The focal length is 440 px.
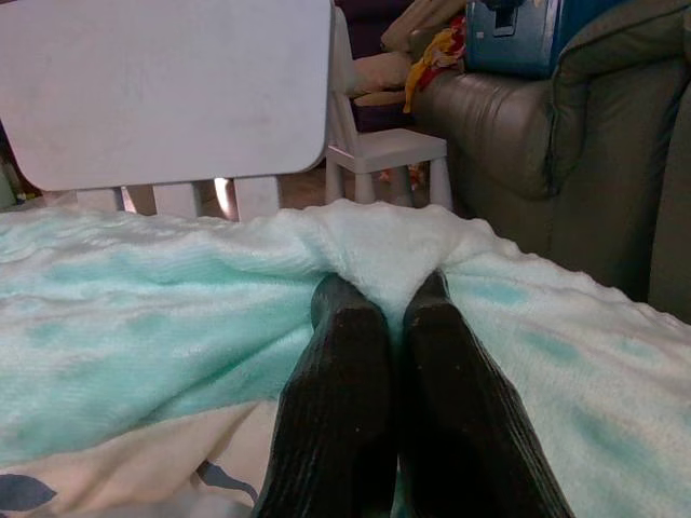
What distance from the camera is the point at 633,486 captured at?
3.23 inches

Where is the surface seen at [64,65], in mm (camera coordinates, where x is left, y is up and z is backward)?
(283, 190, -435)

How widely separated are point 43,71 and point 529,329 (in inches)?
20.61

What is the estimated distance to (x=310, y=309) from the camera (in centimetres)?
10.4

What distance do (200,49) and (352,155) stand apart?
75.8 cm

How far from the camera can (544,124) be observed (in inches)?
31.04

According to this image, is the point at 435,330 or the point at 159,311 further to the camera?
the point at 159,311

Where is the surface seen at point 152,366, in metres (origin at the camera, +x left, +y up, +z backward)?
(0.046, -0.026, -0.103)

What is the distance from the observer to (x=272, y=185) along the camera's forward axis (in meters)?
0.448

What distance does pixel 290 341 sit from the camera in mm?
106

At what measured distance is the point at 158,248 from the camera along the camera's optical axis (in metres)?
0.115

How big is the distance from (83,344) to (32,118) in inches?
18.43

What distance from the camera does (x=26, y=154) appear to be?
18.52 inches

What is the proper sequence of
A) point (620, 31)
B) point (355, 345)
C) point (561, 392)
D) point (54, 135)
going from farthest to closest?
point (620, 31) > point (54, 135) > point (561, 392) > point (355, 345)

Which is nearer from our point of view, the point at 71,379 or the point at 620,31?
the point at 71,379

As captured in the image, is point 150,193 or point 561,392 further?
point 150,193

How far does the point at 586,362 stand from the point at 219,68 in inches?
16.33

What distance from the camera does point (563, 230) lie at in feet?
2.708

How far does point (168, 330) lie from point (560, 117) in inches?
31.72

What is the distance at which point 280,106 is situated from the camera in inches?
16.52

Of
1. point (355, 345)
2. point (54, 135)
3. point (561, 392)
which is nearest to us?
point (355, 345)

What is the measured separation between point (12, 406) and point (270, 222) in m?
0.072

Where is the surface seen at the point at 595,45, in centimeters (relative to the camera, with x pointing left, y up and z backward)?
(-36.1, 30.7, -64.0)
